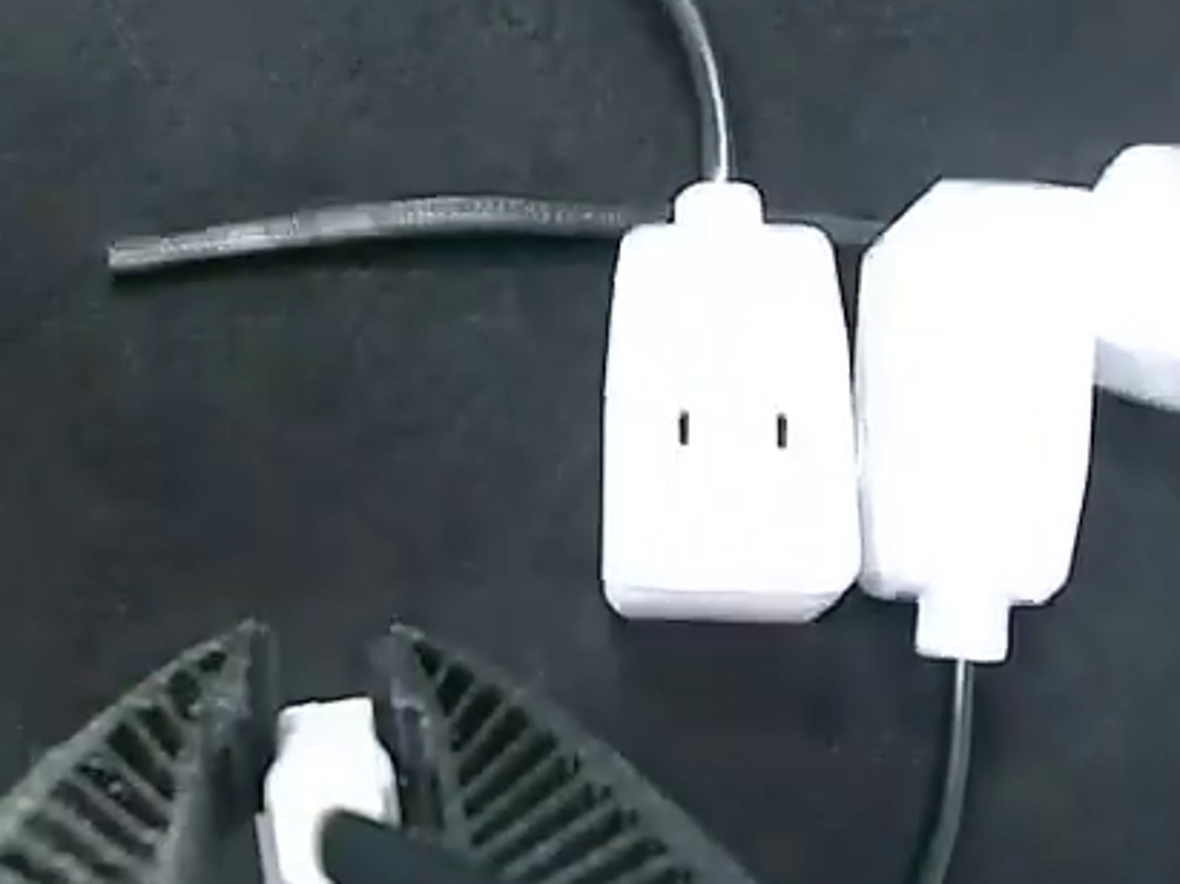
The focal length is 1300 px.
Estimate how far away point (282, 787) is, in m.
0.117
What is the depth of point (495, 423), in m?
0.184
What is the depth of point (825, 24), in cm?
19.6
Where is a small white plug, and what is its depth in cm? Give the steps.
Location: (727, 383)
Edges: (732, 185), (732, 618)
Span in the image = 618 - 185 = 433 px
Real span ≈ 5.9 cm
Distance from the camera = focal length · real span / span in the image = 1300 · 5.9 / 433 = 17.7 cm
